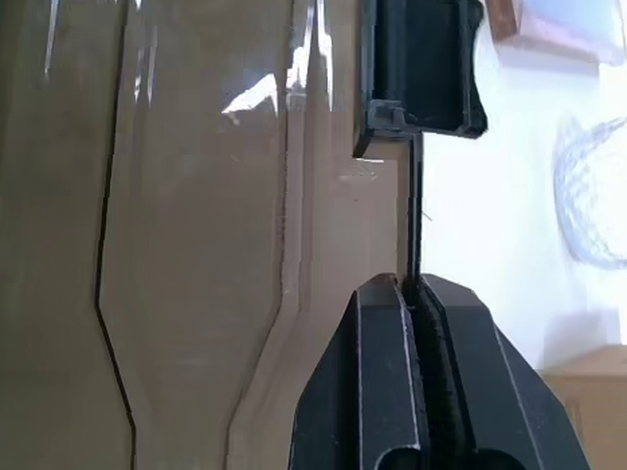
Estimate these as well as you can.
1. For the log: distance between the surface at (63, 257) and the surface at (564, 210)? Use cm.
38 centimeters.
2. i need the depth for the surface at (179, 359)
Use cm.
12 centimeters.
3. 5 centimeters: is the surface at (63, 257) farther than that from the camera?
Yes.
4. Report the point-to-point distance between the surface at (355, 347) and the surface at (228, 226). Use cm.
6 centimeters.
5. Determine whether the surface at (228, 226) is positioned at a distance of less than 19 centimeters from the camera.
Yes.
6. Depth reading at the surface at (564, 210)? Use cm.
40 centimeters.
